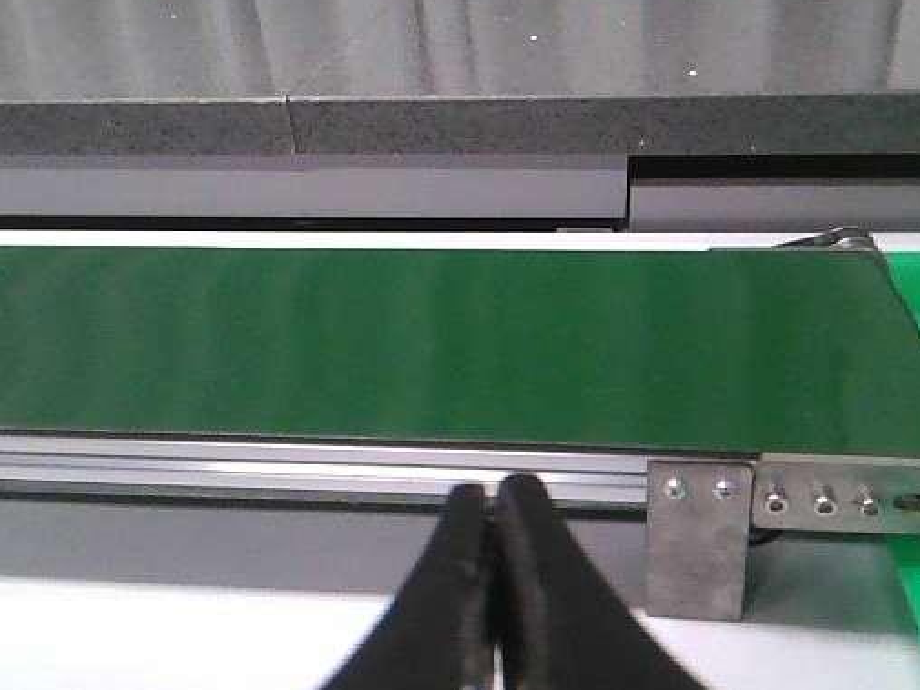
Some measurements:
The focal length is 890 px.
What's the remaining forward stroke to the metal bracket at (698, 497)? (Unit: inches) Tell me briefly.

5.9 inches forward.

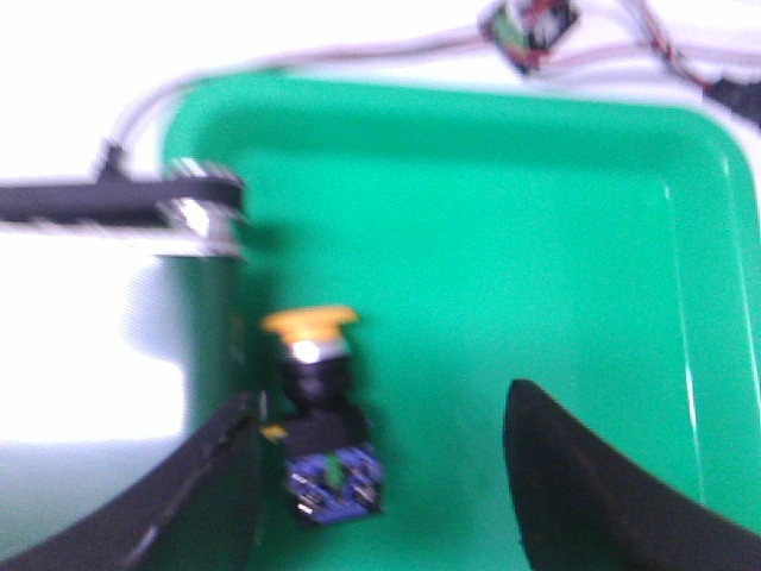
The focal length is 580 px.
What's the remaining forward stroke to the green container at (564, 244)? (Unit: inches) Tell me briefly.

6.7 inches forward.

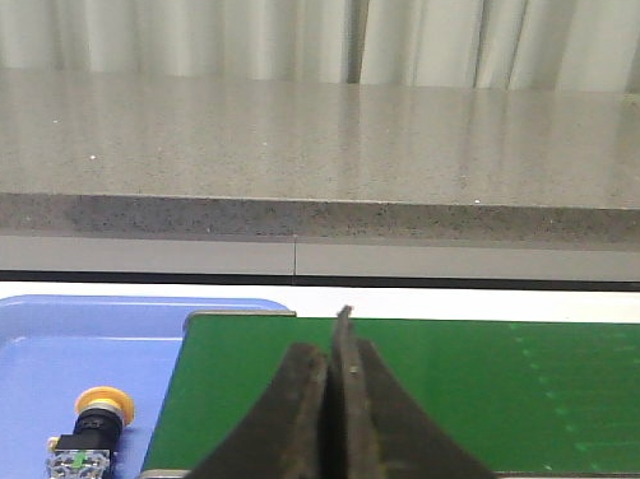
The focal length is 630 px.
What's the remaining forward stroke to the green conveyor belt? (Unit: inches) Tell me briefly.

8.7 inches forward.

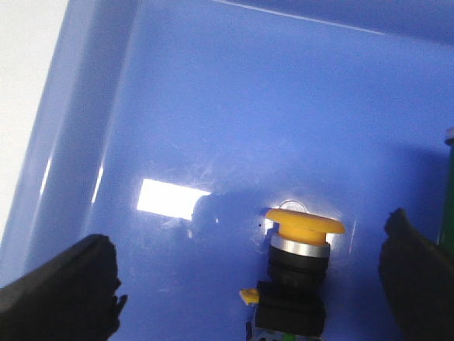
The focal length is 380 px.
What's the remaining forward stroke to the blue bin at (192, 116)? (Unit: inches) Tell me briefly.

4.0 inches forward.

